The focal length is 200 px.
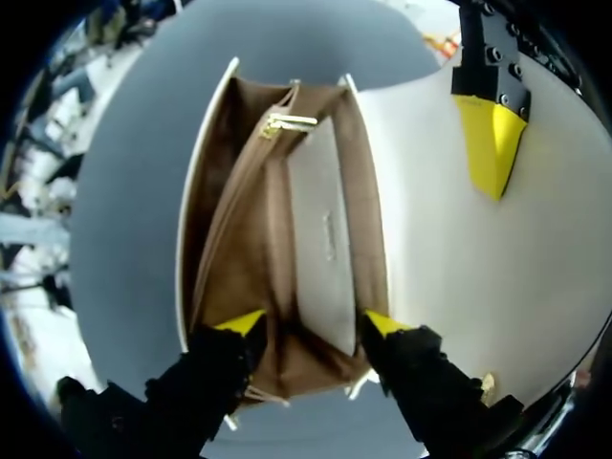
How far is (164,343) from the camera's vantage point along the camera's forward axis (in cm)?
15.5

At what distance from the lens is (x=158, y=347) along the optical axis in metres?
0.15

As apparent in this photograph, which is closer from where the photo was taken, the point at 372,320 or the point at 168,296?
the point at 372,320

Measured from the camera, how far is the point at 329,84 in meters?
0.22

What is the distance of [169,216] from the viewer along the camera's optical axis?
0.17 m

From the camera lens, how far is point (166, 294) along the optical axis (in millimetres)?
161

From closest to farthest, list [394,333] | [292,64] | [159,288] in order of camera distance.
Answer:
[394,333] → [159,288] → [292,64]

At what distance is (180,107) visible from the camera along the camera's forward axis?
16.8 cm

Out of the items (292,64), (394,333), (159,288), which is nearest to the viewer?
(394,333)

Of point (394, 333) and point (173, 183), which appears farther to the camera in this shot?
point (173, 183)

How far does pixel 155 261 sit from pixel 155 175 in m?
0.09

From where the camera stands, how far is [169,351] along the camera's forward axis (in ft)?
0.51

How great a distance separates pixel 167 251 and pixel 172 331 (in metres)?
0.09

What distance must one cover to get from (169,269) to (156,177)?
0.10 metres

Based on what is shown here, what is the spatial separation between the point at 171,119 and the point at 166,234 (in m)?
0.14

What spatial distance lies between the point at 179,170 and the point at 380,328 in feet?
0.73

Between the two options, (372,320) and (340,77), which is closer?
(372,320)

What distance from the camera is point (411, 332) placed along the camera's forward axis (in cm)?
7.7

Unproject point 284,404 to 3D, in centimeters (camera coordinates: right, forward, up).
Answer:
(-3.9, 18.7, -20.6)

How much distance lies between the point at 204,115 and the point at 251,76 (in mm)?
85

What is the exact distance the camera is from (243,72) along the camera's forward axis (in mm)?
191

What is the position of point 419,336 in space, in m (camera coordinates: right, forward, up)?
(0.045, 0.072, -0.042)

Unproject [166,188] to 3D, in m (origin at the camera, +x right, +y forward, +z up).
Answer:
(-0.155, 0.166, 0.051)
